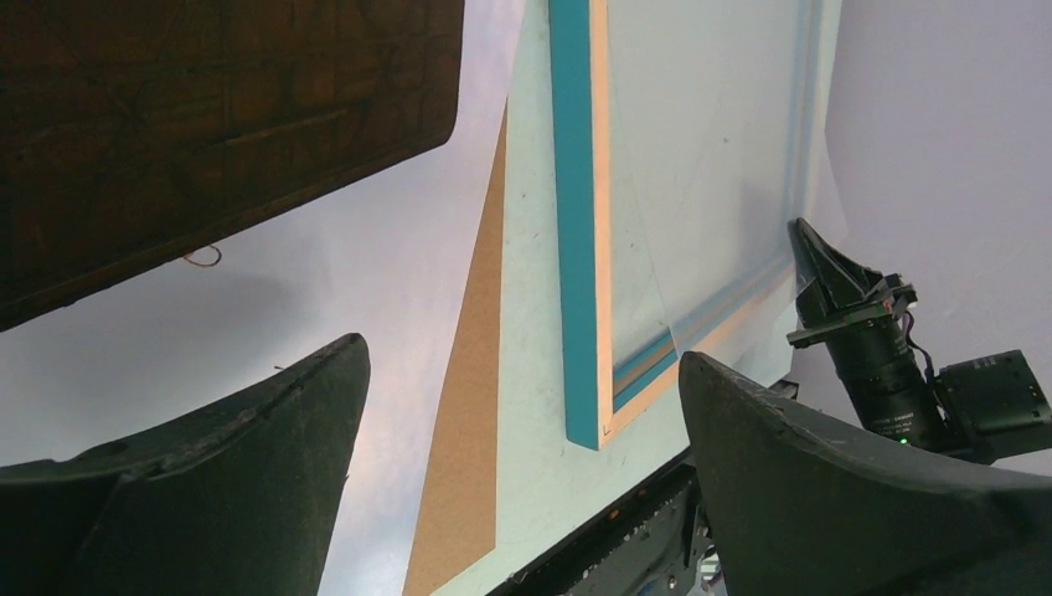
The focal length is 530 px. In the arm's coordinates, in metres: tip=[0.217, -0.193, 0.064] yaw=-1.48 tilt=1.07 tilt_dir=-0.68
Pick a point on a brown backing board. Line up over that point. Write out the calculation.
Brown backing board: at (199, 112)
Where the gripper would land: (397, 332)
Error right in the image ≈ -0.056 m
Error up in the image ≈ 0.066 m
Image right, in the arm's axes = (cos(yaw), sin(yaw)) = (cos(-1.48), sin(-1.48)) = (0.091, -0.996)
Image up, in the arm's axes = (-sin(yaw), cos(yaw)) = (0.996, 0.091)
Move = error right × image right + error up × image up = -0.056 × (0.091, -0.996) + 0.066 × (0.996, 0.091) = (0.061, 0.062) m
New position = tip + move = (0.217, -0.193) + (0.061, 0.062) = (0.278, -0.131) m
Distance to move = √(0.061² + 0.062²) = 0.087 m
Already lined up (within 0.02 m)? 0.087 ≥ 0.02, so no
